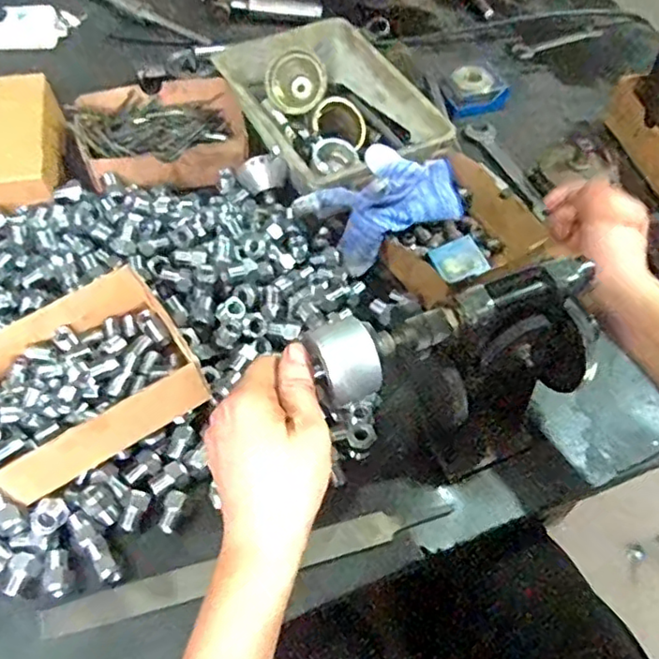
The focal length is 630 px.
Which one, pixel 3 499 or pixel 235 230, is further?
pixel 235 230

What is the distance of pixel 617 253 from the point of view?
0.453 meters

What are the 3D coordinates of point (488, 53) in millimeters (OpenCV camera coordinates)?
(215, -369, 882)

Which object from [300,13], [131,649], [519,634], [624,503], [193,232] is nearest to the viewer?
[131,649]

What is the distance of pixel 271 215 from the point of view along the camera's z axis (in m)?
0.650

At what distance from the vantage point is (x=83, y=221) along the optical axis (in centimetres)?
61.3

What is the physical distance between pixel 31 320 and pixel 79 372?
7.5 cm

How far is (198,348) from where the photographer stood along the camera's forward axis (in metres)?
0.541

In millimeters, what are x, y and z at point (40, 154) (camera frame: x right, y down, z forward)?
(-285, -171, 637)

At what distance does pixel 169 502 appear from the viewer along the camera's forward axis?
452mm

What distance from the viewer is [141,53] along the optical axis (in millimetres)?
809

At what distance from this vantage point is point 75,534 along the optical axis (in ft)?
1.430

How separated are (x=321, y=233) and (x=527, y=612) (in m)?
0.411

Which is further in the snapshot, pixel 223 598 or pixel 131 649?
pixel 131 649

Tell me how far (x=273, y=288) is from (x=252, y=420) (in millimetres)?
259

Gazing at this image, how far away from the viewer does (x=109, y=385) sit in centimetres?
45.1

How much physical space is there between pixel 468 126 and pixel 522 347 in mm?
454

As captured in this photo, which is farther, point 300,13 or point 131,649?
point 300,13

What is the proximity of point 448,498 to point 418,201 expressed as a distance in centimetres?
29.4

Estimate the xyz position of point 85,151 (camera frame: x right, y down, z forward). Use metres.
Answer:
(-0.250, -0.181, 0.663)

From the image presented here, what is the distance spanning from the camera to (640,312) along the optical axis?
44.5 cm

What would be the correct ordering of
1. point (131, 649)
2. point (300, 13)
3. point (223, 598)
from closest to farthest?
point (223, 598) → point (131, 649) → point (300, 13)

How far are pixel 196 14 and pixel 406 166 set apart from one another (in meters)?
0.484
